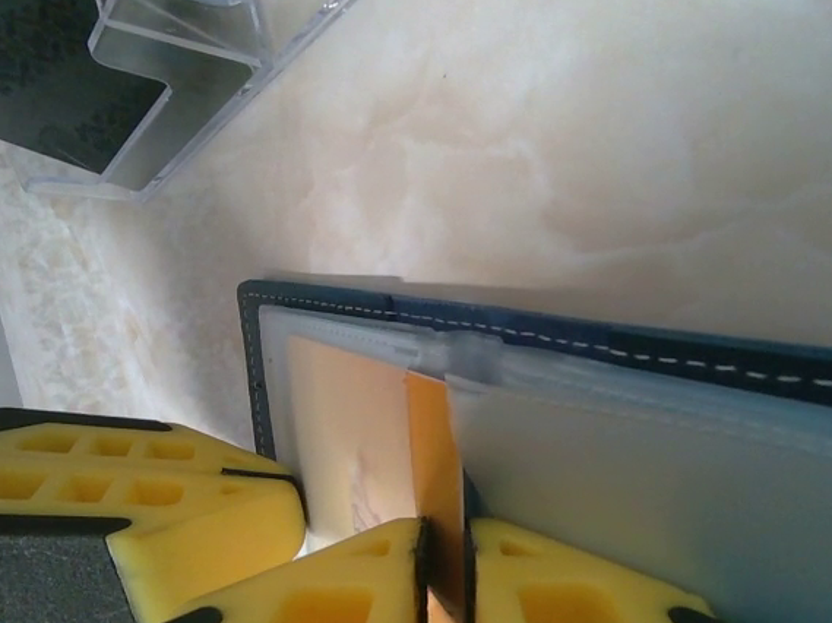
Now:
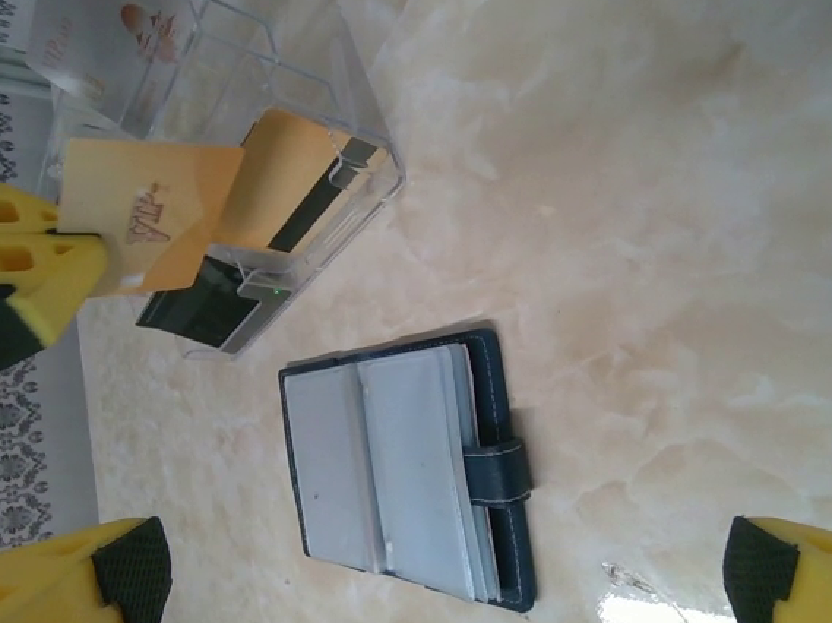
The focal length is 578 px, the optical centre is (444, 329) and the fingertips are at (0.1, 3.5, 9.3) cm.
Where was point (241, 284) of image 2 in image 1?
[97, 27]
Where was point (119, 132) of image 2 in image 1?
out of view
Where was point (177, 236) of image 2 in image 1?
out of view
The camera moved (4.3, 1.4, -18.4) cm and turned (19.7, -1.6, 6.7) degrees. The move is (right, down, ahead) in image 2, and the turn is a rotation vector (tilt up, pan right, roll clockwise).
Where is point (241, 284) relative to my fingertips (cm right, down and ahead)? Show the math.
Same point in image 1: (97, 27)
Lens distortion: small
With the camera's turn undone = (97, 27) rotated by (-19.7, 1.6, -6.7) degrees = (132, 287)
Parallax in x = 132 - 241 = -109 px
Pixels from centre = 132 - 444 = -312 px
Depth = (focal length * move right - pixels from centre * move ahead) / parallax = (578 * 4.3 - (-312) * (-18.4)) / (-109) = (2485.4 - 5740.8) / (-109) = -3255.4 / (-109) = 29.9 cm
Right of the camera = (x - centre x) * depth / focal length = (241 - 444) * 29.9 / 578 = -10.5 cm
Down from the camera = (y - centre y) * depth / focal length = (284 - 329) * 29.9 / 578 = -2.3 cm
Offset = (right, down, depth) - fingertips = (-10.5, -2.3, 29.9) - (0.1, 3.5, 9.3) = (-10.6, -5.8, 20.6) cm
Between the fingers? no
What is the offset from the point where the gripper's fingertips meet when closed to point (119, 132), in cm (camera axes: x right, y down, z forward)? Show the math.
Same point in image 1: out of view, so can't triangulate
Estimated depth: about 26.8 cm
Right of the camera: about -15.3 cm
Down from the camera: about -9.3 cm
Offset = (right, down, depth) - fingertips = (-15.3, -9.3, 26.8) - (0.1, 3.5, 9.3) = (-15.4, -12.8, 17.5) cm
Between the fingers? no
